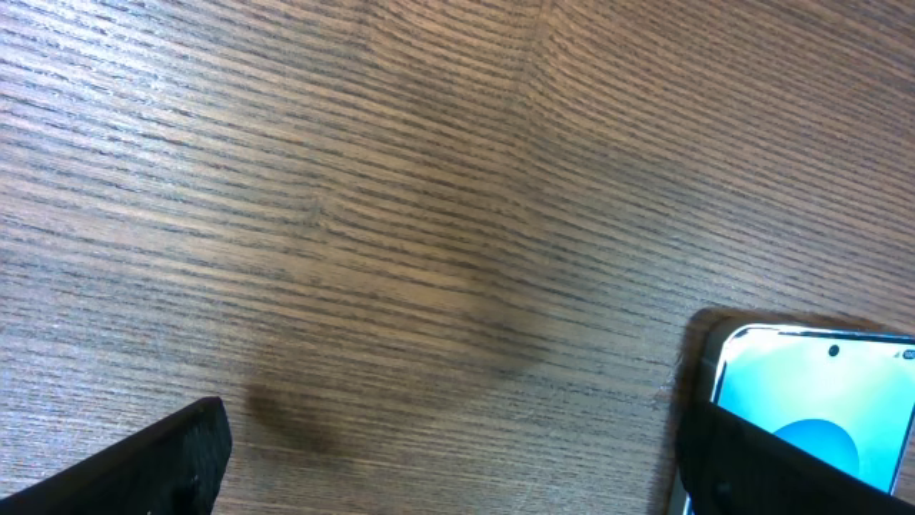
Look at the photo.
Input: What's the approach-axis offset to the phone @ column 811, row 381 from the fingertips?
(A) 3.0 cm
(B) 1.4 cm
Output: A
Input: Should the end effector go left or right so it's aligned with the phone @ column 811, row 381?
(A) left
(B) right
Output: B
